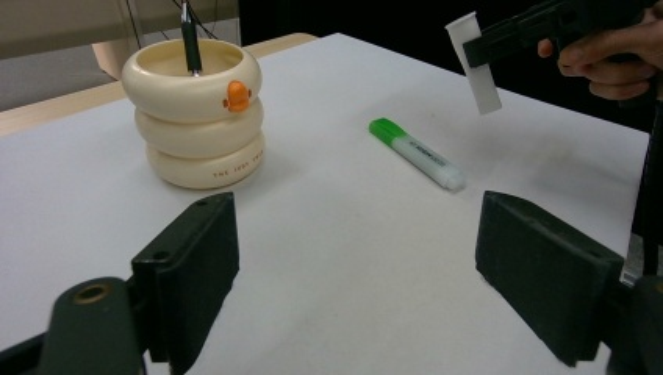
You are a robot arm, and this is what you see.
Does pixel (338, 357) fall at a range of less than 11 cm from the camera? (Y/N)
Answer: N.
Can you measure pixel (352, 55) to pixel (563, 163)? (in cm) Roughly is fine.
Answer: Around 35 cm.
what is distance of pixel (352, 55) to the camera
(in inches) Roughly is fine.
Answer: Around 22 in.
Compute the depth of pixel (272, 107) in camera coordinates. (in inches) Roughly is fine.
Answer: Around 16 in.
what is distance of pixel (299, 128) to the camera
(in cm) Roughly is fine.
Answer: Around 38 cm.
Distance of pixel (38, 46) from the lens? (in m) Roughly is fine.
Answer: Around 1.28 m.
